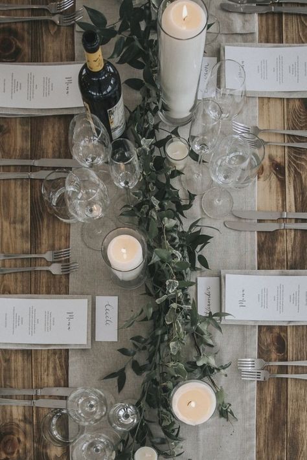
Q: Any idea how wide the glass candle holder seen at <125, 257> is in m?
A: Close to 0.08 m.
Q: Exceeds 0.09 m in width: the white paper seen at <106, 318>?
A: no
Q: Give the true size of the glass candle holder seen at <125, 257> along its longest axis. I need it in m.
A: 0.11 m end to end.
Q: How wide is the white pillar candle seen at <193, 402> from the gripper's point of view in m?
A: My estimate is 0.08 m.
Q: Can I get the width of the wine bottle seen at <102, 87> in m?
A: Roughly 0.07 m.
